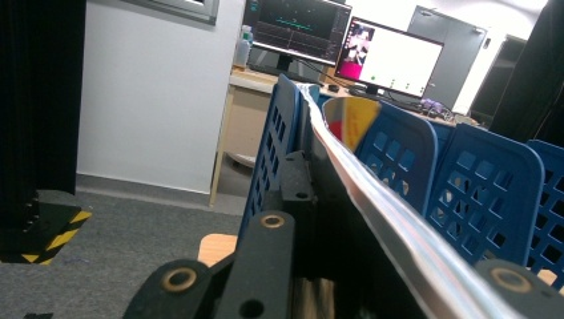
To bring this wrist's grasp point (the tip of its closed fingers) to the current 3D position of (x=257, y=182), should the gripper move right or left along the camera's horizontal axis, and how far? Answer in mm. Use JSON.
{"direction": "left", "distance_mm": 28}

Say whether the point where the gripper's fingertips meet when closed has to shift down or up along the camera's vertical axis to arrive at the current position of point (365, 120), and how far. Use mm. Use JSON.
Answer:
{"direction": "up", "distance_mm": 38}

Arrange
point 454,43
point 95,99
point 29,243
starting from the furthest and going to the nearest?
point 454,43 → point 95,99 → point 29,243

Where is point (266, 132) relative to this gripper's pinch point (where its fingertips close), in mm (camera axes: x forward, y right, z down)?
(99, -21, -28)

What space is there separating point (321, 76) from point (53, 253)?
166.7 centimetres

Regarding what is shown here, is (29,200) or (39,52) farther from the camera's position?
(29,200)

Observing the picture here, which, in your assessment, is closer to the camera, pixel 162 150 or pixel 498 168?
pixel 498 168

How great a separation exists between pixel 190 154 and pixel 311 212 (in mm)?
1469

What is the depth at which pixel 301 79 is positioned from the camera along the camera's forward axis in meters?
1.720

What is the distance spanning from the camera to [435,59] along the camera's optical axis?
6.030 feet

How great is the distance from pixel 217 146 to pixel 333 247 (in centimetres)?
144.9

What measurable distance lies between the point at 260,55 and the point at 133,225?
1224 mm

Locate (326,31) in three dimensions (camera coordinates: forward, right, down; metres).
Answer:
(1.729, 0.265, -0.772)

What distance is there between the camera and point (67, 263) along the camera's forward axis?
1.033 metres

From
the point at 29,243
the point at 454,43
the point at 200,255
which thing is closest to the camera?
the point at 200,255

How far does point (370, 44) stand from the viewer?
69.09 inches

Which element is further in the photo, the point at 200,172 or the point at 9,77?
the point at 200,172

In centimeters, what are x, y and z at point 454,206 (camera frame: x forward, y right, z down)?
(24.2, 14.5, 4.0)

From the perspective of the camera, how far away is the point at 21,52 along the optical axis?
0.888 m

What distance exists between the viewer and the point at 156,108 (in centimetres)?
136.4

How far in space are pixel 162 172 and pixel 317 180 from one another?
1.534m

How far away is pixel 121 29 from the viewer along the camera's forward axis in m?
1.222

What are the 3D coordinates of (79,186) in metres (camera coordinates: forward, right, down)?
(1.449, -1.029, 0.137)

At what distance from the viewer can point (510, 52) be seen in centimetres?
204.6

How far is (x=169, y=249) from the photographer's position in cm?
121.8

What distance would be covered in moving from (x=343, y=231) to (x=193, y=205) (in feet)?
5.155

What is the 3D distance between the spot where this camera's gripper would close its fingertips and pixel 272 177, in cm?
6.5
